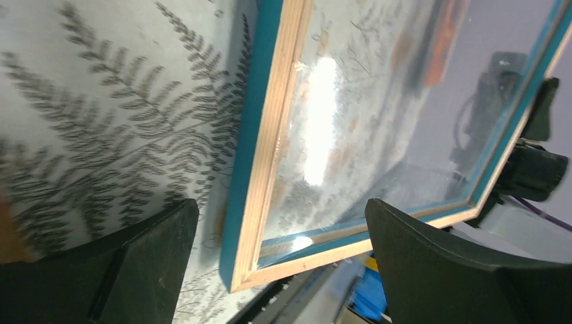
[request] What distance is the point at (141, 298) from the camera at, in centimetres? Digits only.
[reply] 9.1
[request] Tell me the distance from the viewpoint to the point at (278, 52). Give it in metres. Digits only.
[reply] 0.133
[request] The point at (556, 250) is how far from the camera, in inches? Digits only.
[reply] 16.0
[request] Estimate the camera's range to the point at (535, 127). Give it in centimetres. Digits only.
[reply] 32.6
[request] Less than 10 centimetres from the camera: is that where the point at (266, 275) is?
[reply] No
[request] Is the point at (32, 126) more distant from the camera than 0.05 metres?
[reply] Yes
